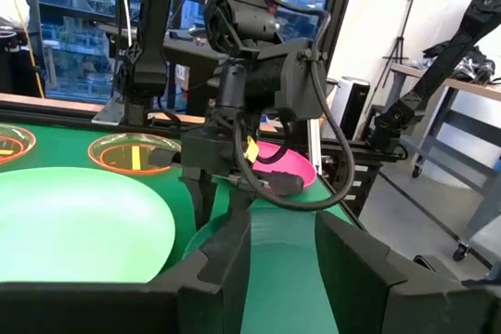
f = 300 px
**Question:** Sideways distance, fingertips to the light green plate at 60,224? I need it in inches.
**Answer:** 8.5 in left

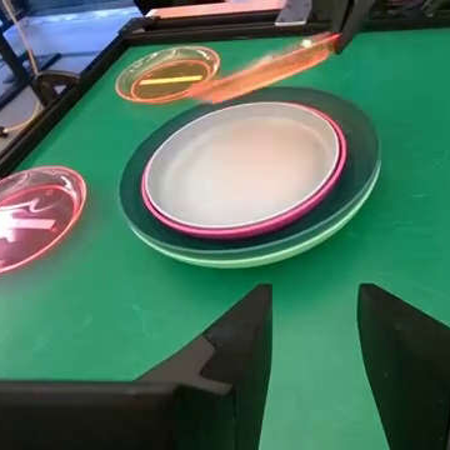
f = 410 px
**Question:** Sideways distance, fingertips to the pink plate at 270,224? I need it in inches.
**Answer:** 0.6 in left

